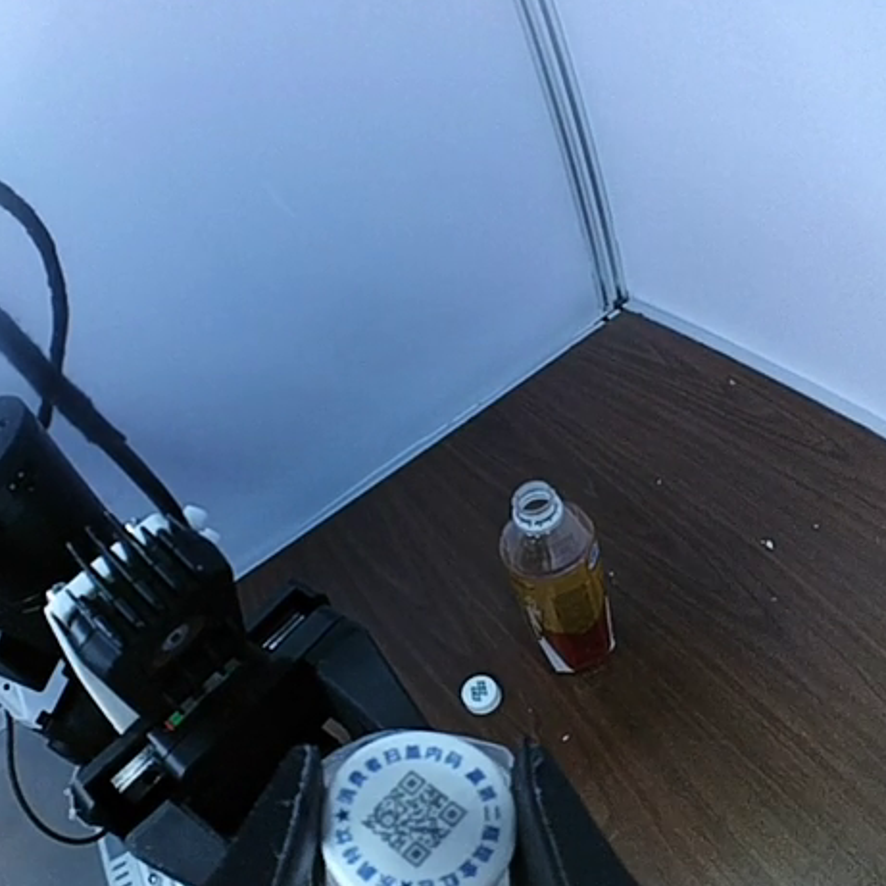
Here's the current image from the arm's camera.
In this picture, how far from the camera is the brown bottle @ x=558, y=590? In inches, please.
About 16.0 inches

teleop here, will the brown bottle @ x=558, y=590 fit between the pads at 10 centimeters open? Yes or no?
Yes

